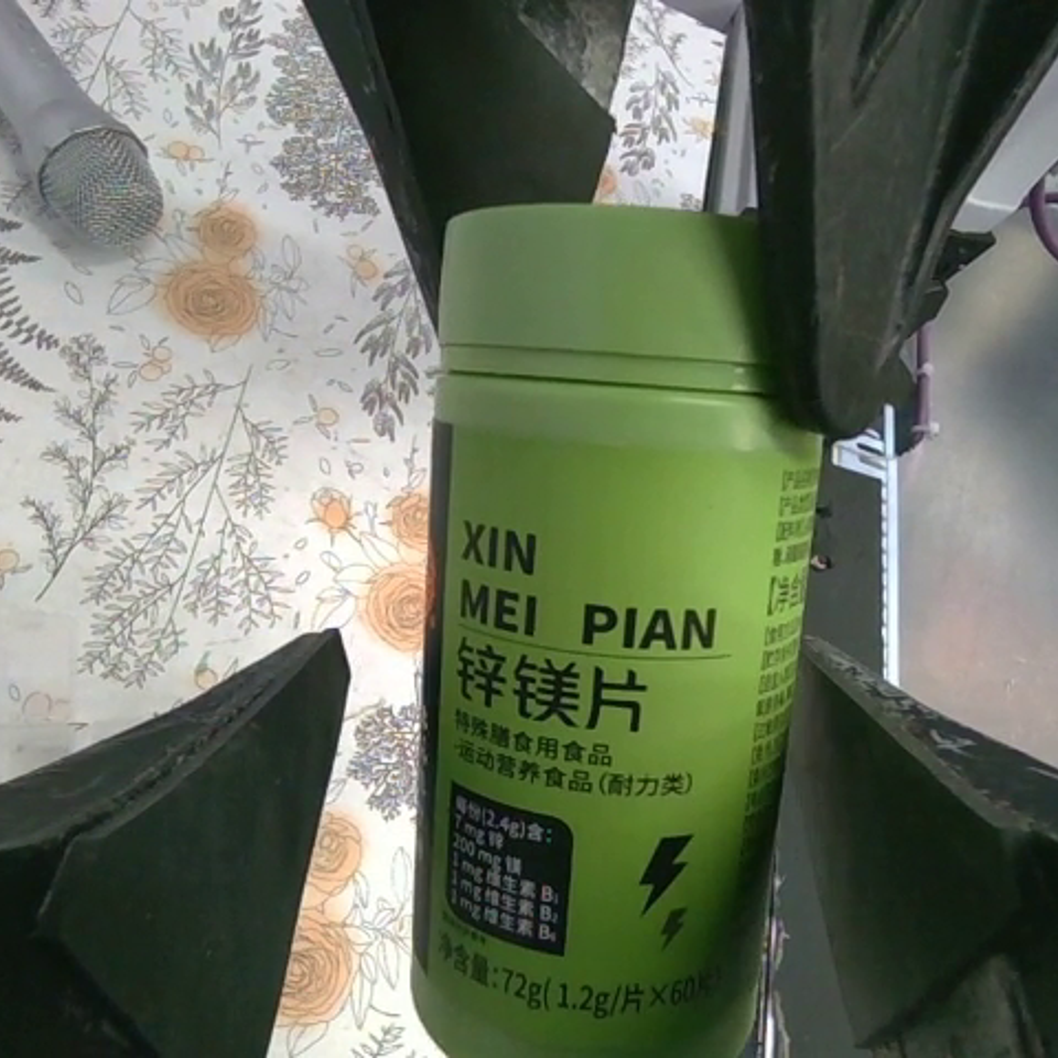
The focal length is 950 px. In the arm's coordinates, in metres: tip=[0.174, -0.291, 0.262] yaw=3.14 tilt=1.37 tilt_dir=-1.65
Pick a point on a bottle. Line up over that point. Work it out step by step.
Bottle: pixel (624, 461)
Spot straight below the gripper: (559, 658)
Error right in the picture ≈ -0.013 m (as if seen from straight overhead; perspective puts the point's pixel right of the landing spot)
Error up in the picture ≈ 0.002 m
Picture right, in the arm's axes = (cos(yaw), sin(yaw)) = (cos(3.14), sin(3.14)) = (-1.000, 0.002)
Picture up, in the arm's axes = (-sin(yaw), cos(yaw)) = (-0.002, -1.000)
Move = error right × picture right + error up × picture up = -0.013 × (-1.000, 0.002) + 0.002 × (-0.002, -1.000) = (0.013, -0.002) m
Target = tip + move = (0.174, -0.291) + (0.013, -0.002) = (0.187, -0.293) m
Length of the move = √(0.013² + (-0.002)²) = 0.013 m
Lined up before the move (within 0.02 m)? 0.013 < 0.02, so yes
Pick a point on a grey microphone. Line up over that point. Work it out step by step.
Grey microphone: pixel (84, 153)
Spot straight below the gripper: (559, 658)
Error right in the picture ≈ -0.144 m
Error up in the picture ≈ 0.274 m
Picture right, in the arm's axes = (cos(yaw), sin(yaw)) = (cos(3.14), sin(3.14)) = (-1.000, 0.002)
Picture up, in the arm's axes = (-sin(yaw), cos(yaw)) = (-0.002, -1.000)
Move = error right × picture right + error up × picture up = -0.144 × (-1.000, 0.002) + 0.274 × (-0.002, -1.000) = (0.143, -0.274) m
Target = tip + move = (0.174, -0.291) + (0.143, -0.274) = (0.317, -0.565) m
Length of the move = √(0.143² + (-0.274)²) = 0.309 m
Lined up before the move (within 0.02 m)? 0.309 ≥ 0.02, so no
